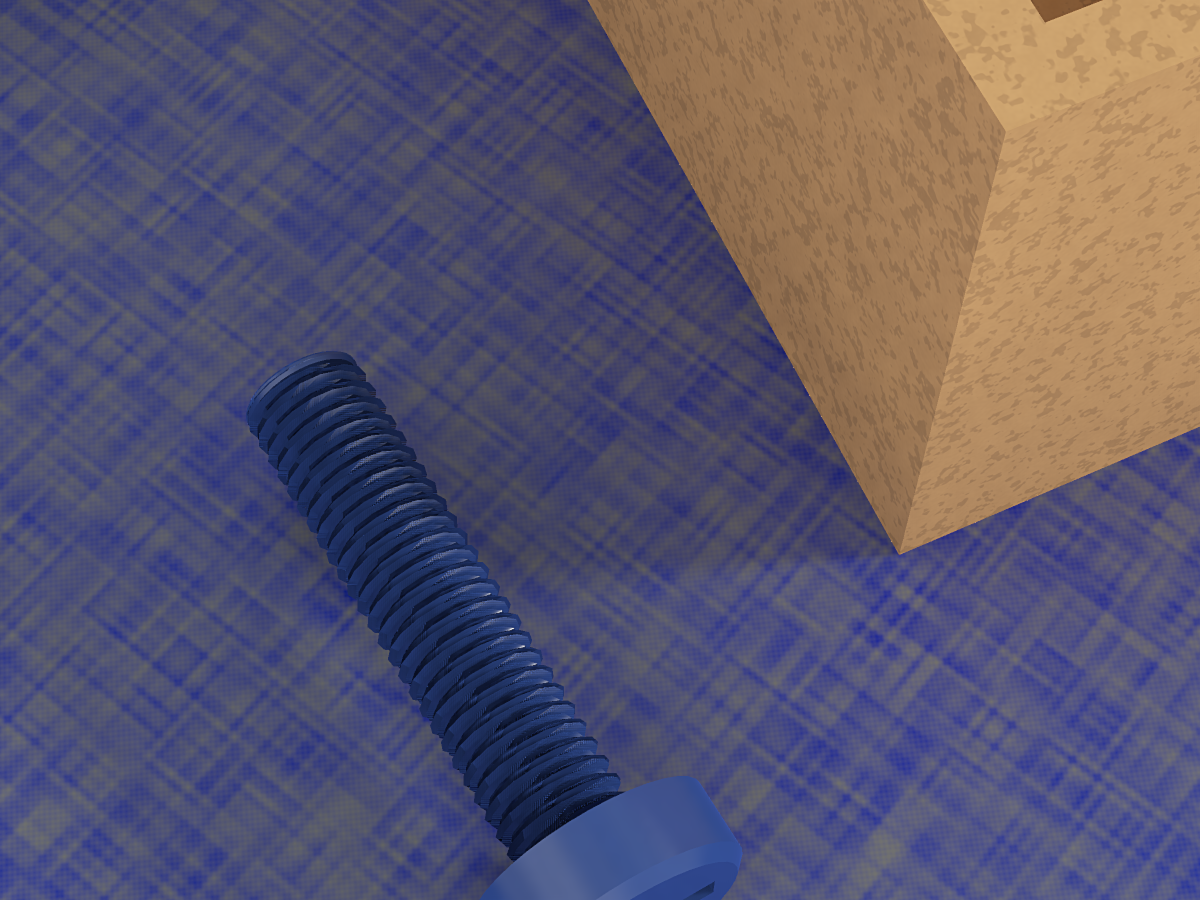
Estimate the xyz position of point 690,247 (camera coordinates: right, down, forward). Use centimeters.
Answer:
(1.5, -3.4, 45.5)

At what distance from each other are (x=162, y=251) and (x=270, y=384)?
53 mm

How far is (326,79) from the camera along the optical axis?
46.9 centimetres

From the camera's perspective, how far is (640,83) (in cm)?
46.6

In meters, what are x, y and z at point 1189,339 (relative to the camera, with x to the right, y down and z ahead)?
(0.088, -0.016, 0.406)

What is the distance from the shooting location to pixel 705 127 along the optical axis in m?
0.44

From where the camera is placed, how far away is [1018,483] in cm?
42.6

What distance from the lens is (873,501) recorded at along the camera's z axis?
43.1cm

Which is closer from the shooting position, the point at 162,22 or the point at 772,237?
the point at 772,237

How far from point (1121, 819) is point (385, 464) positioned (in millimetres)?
123

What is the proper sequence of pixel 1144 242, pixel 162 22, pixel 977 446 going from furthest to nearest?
pixel 162 22
pixel 977 446
pixel 1144 242

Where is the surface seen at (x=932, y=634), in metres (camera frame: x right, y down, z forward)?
(0.052, 0.029, 0.423)

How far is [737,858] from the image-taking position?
38.2cm

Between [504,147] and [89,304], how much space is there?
0.07 meters

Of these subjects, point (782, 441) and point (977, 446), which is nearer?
point (977, 446)

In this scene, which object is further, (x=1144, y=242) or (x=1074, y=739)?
(x=1074, y=739)

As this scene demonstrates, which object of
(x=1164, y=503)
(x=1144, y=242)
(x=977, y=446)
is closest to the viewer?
(x=1144, y=242)

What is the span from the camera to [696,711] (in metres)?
0.42

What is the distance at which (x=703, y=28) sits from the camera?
1.377ft

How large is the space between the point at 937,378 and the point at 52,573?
144 millimetres

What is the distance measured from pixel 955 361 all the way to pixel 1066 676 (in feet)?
0.23

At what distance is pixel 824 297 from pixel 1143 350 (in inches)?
1.91

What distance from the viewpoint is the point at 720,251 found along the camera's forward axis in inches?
17.89
